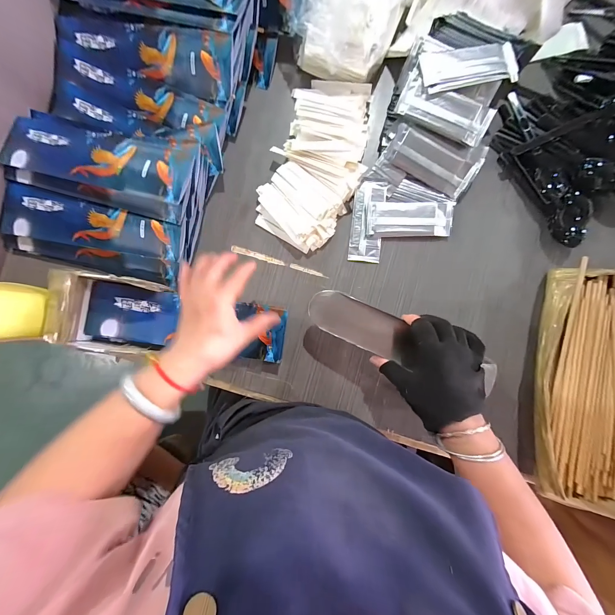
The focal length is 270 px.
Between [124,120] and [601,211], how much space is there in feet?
2.378

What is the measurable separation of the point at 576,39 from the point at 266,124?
1.587 ft

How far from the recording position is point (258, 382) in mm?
402

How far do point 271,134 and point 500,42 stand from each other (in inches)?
13.00

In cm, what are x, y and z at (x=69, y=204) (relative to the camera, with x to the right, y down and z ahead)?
(-34.2, -14.9, 38.2)

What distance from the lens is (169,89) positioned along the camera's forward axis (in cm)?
38.9

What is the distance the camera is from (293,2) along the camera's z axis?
1.168 ft

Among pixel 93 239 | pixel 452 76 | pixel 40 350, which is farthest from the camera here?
pixel 40 350

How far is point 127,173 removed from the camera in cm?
35.5

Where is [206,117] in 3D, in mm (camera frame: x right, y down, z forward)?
(-147, -277, 387)

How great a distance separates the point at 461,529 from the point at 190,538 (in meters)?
0.181

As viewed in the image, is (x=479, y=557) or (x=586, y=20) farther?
(x=586, y=20)

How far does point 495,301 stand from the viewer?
0.395 meters

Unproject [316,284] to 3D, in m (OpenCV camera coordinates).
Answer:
(0.014, -0.035, 0.402)

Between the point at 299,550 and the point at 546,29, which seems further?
the point at 546,29

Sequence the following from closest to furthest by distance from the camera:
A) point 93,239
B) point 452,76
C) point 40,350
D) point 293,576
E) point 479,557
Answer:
point 293,576 → point 479,557 → point 452,76 → point 93,239 → point 40,350

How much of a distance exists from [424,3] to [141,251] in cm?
54.8

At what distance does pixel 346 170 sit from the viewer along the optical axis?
37.8 centimetres

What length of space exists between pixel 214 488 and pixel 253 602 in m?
0.071

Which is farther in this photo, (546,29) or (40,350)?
(40,350)

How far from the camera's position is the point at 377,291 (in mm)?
402

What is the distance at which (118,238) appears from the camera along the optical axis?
379mm

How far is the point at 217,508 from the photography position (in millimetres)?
176
